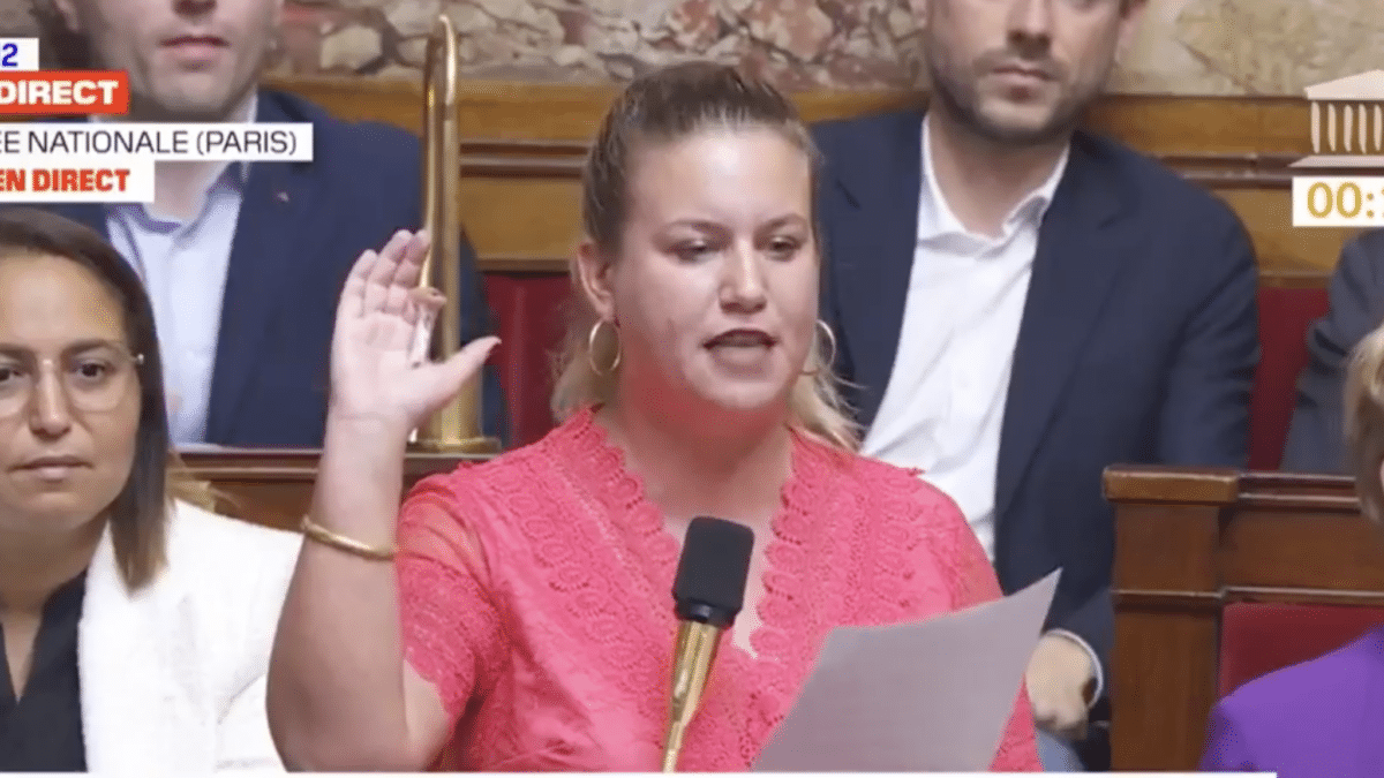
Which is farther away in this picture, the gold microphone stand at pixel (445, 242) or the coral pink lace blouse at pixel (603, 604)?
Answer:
The gold microphone stand.
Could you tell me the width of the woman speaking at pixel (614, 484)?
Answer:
0.47 m.
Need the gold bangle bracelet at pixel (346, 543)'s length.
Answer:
0.05 m.
